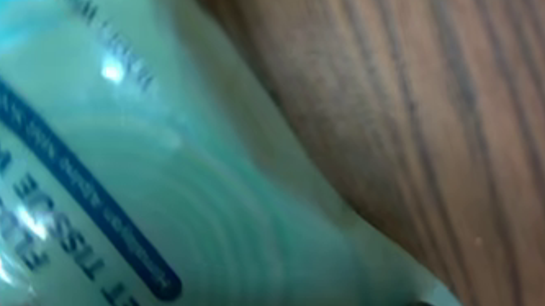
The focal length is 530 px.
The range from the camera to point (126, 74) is 68 mm.
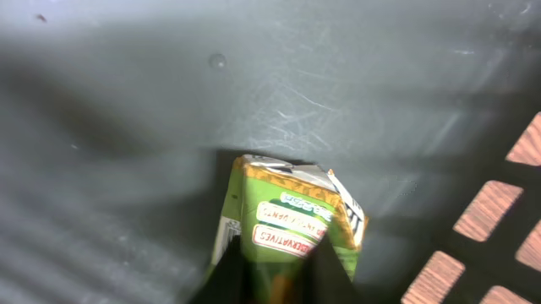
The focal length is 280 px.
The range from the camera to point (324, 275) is 65 mm.
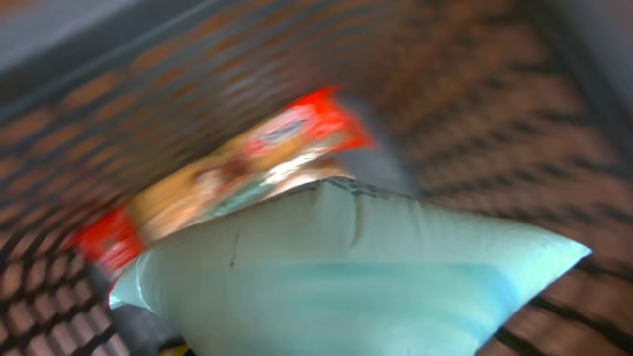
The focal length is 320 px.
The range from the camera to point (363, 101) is 374 mm.
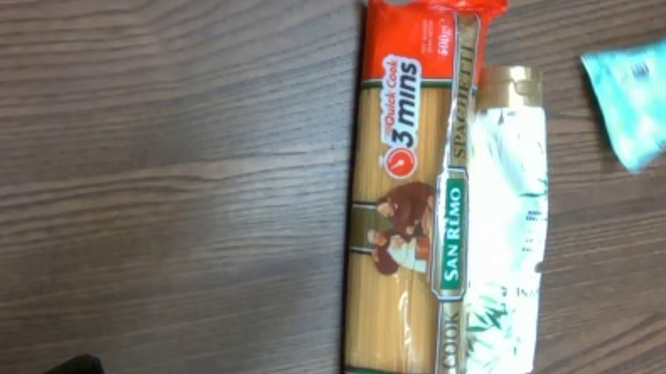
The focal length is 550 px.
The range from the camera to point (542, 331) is 385 mm.
